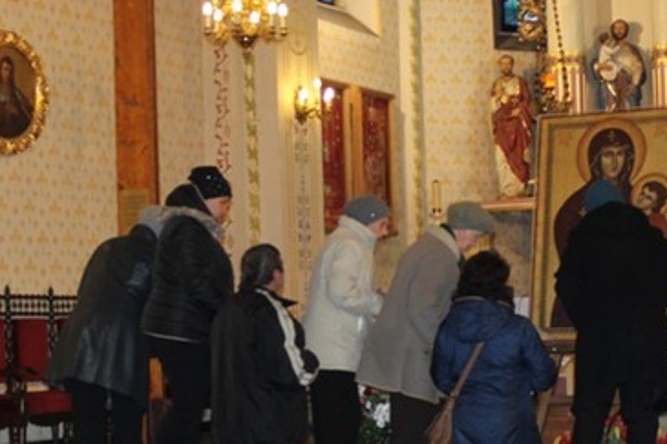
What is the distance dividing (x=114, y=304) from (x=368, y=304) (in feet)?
4.71

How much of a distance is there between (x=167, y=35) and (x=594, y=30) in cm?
555

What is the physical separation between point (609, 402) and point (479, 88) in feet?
44.6

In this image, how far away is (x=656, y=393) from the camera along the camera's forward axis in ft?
26.8

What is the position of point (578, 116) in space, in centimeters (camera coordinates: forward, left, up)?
(1044, -146, 63)

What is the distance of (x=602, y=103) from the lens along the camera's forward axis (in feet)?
62.8

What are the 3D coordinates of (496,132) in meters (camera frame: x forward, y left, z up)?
(20.67, -1.92, 1.06)

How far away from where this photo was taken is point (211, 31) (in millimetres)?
14803

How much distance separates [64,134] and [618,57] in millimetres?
6881

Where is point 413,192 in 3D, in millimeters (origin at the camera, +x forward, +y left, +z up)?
(21087, -969, 352)

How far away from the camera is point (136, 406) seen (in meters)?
9.32

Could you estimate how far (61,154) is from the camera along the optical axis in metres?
14.5

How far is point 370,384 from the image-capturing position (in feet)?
28.5

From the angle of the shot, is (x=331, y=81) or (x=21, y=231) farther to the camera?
(x=331, y=81)

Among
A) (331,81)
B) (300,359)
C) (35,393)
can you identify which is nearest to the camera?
(300,359)

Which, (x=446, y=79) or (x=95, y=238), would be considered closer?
(x=95, y=238)

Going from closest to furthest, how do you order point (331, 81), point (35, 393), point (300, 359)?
1. point (300, 359)
2. point (35, 393)
3. point (331, 81)

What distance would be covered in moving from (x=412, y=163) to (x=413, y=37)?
154cm

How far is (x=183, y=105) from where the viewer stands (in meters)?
16.2

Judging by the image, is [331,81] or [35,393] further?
[331,81]

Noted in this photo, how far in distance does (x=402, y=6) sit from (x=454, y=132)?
1.66 m

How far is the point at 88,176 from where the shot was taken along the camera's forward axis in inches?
586

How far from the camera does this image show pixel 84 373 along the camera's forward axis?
922 centimetres
